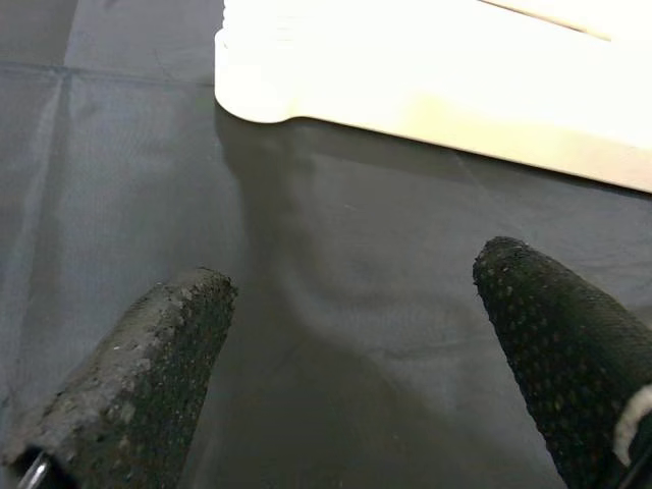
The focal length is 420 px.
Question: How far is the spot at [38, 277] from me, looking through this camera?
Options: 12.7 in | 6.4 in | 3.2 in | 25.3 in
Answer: 6.4 in

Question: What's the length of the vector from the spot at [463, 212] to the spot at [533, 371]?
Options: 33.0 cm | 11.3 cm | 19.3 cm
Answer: 19.3 cm

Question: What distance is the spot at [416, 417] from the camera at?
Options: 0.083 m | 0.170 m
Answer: 0.170 m

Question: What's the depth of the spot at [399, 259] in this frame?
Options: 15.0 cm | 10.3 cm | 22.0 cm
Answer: 22.0 cm

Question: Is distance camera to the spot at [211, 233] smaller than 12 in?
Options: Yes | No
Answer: Yes

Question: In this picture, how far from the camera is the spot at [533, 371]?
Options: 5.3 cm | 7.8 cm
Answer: 7.8 cm

